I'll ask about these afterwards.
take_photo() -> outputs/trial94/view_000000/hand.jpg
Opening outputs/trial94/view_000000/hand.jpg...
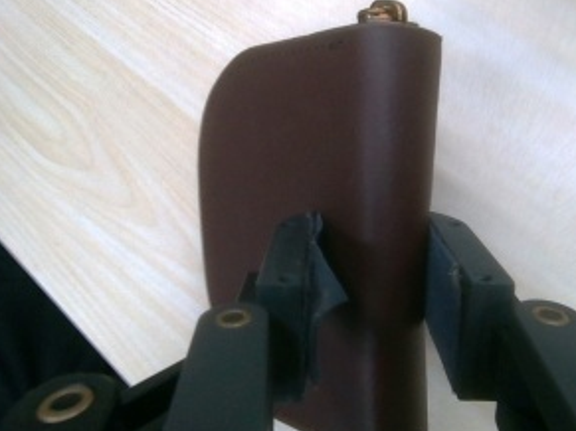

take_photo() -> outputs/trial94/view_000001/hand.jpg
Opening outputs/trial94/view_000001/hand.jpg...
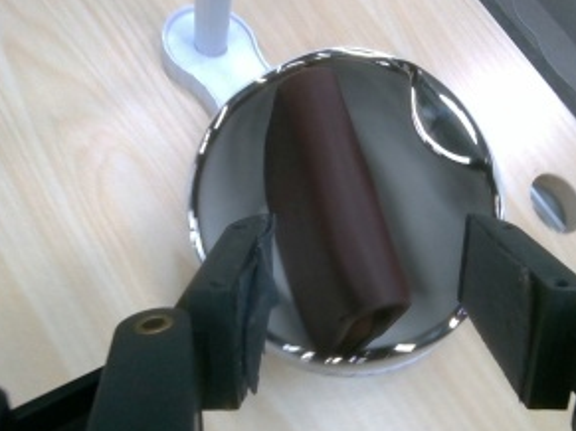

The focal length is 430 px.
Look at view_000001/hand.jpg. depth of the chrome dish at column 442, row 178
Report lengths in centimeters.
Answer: 15.8cm
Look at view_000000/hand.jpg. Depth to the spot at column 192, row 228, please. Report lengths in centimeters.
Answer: 18.6cm
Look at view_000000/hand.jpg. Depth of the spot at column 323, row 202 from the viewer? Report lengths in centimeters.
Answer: 9.7cm
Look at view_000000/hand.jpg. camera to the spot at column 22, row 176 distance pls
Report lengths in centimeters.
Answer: 22.6cm
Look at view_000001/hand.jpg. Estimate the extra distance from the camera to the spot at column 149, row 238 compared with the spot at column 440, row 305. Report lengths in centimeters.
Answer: 7.8cm
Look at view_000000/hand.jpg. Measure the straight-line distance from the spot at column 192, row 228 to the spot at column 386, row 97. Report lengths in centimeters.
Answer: 12.1cm
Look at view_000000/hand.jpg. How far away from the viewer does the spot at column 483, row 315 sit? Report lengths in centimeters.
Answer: 7.1cm
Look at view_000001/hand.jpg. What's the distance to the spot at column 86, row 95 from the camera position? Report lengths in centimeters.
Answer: 25.8cm
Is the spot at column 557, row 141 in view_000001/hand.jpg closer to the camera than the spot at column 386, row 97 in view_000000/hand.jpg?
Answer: no
